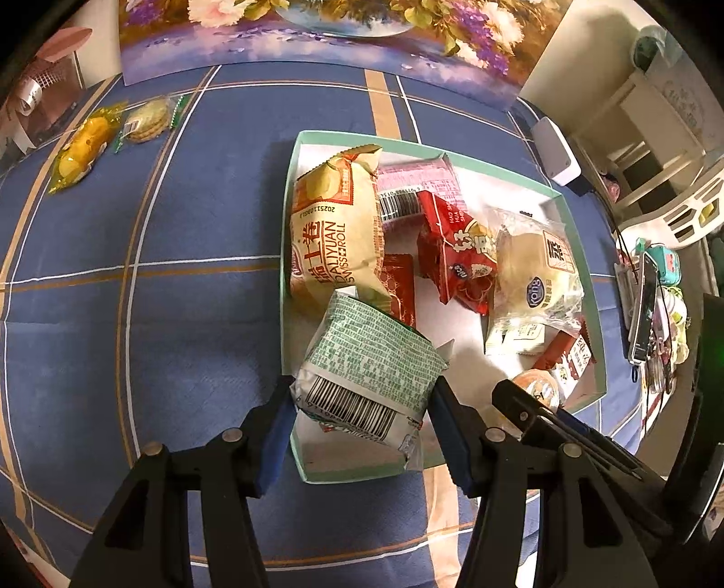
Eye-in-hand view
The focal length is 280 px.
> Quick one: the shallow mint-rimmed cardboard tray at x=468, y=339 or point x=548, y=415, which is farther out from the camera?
The shallow mint-rimmed cardboard tray at x=468, y=339
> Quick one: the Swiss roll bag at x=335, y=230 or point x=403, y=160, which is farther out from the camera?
Point x=403, y=160
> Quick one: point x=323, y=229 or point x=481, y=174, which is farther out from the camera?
Point x=481, y=174
